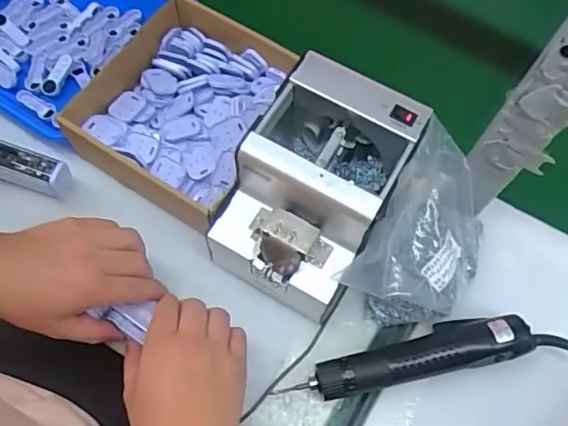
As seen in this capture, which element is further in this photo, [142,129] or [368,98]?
[142,129]

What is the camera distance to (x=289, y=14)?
80.0 centimetres

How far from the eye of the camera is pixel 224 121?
0.567 meters

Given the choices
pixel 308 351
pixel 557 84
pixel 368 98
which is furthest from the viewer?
pixel 308 351

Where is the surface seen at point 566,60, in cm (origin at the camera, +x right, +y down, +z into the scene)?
(18.5, -10.0, 35.3)

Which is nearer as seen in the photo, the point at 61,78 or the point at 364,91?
the point at 364,91

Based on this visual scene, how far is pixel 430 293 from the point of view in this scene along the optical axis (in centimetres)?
48.3

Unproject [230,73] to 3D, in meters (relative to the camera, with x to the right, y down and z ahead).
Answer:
(-0.059, -0.153, 0.593)

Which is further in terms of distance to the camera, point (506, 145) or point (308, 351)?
point (308, 351)

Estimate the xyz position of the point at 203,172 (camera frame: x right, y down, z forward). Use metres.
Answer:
(-0.082, -0.041, 0.545)

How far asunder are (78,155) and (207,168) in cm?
14.8

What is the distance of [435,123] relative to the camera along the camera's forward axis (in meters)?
0.447

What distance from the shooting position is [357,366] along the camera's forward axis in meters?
0.479

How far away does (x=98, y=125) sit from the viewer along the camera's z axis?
561 millimetres

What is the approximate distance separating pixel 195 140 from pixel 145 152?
0.053m

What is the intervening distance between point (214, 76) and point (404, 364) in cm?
35.7

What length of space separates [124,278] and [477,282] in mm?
361

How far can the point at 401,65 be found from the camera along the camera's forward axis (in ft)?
2.499

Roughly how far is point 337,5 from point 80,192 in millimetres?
428

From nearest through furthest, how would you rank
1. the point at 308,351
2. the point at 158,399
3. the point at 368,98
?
the point at 158,399
the point at 368,98
the point at 308,351

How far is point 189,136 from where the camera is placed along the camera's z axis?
1.884 feet

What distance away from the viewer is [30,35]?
2.066ft

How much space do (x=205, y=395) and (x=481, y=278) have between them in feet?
1.058
